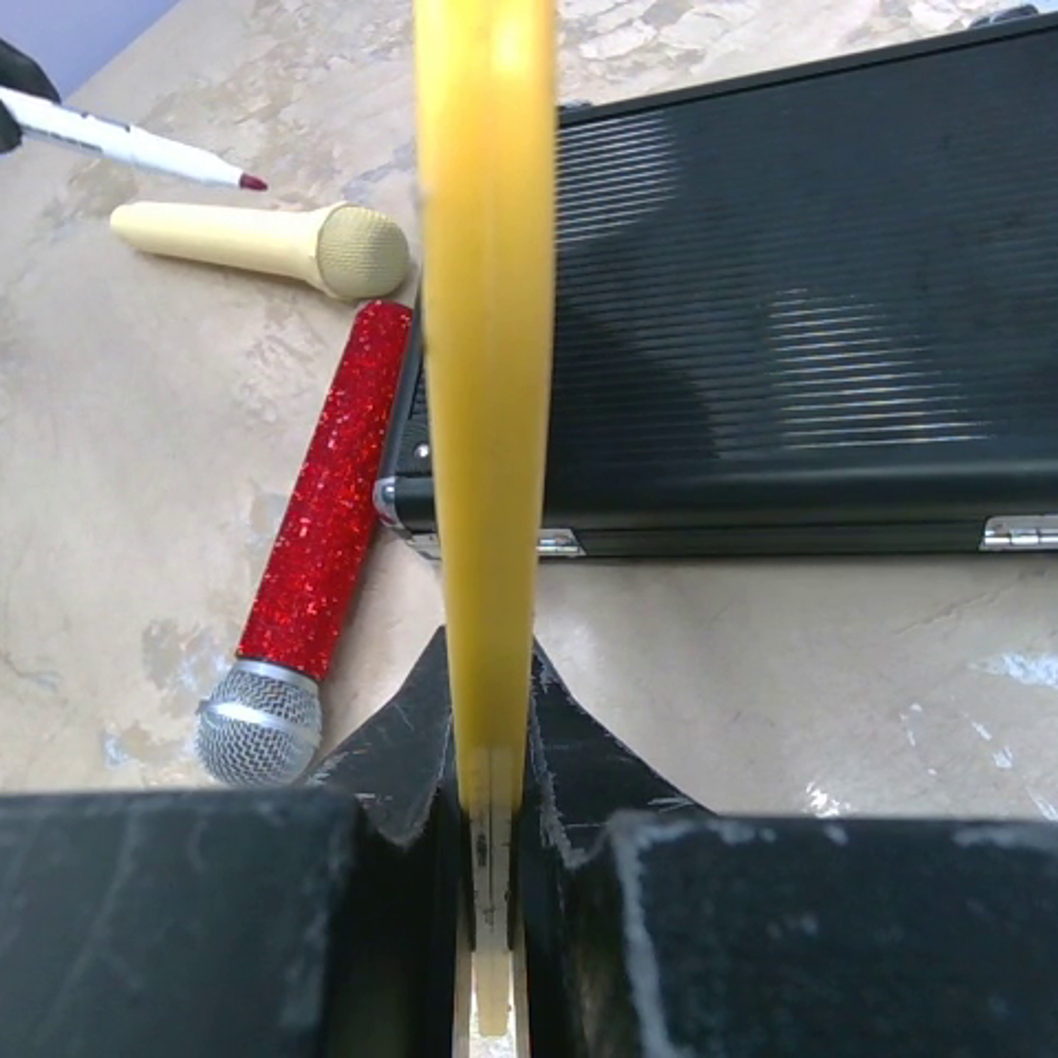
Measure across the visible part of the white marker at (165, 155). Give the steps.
True size ~ 7.0 cm
Edges: (5, 107), (265, 186)
Size in pixels = sqrt((265 - 5)**2 + (186 - 107)**2) = 272 px
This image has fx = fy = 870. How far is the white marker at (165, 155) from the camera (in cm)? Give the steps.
Distance = focal length * true size / size in pixels = 870 * 7.0 / 272 = 22.4 cm
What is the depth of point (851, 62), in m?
0.342
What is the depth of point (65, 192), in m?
0.639
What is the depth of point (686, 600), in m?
0.337
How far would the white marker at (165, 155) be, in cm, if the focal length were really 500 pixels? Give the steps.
Distance = focal length * true size / size in pixels = 500 * 7.0 / 272 = 12.9 cm
